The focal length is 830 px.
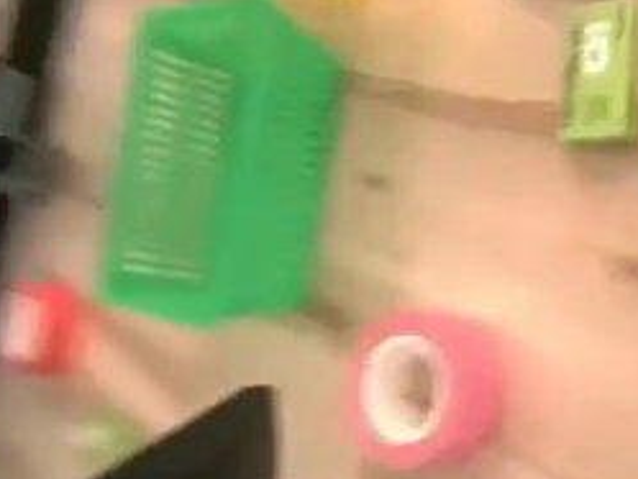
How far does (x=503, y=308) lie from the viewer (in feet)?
1.065

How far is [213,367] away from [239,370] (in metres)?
0.021

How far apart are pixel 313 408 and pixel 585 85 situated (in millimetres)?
197

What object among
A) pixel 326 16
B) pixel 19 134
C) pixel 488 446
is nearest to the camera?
pixel 488 446

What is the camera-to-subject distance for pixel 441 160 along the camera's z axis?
14.19 inches

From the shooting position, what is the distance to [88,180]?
23.22 inches

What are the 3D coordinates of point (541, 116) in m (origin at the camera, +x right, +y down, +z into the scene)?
(0.089, -0.049, 0.325)

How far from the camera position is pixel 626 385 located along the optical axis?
279 millimetres

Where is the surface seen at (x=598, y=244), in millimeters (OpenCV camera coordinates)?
(103, 2, 297)

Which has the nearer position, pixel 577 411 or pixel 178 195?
pixel 577 411

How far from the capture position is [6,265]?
2.172 feet

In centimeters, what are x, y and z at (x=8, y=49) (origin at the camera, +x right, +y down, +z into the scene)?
(-22.7, -14.1, 67.8)

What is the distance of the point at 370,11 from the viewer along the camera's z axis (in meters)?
0.410

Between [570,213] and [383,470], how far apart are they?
13.9cm

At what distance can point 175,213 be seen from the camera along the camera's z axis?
1.550 feet

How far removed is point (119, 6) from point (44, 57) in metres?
0.100

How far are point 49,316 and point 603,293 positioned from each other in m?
0.400

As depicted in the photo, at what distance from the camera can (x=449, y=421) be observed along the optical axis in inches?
12.29

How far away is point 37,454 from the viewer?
58.9 centimetres

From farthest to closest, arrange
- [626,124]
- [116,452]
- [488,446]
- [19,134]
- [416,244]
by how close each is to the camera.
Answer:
[19,134] > [116,452] > [416,244] > [488,446] > [626,124]

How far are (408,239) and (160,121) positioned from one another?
164 mm

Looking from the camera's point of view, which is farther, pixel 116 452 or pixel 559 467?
pixel 116 452

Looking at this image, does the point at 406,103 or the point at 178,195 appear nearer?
the point at 406,103
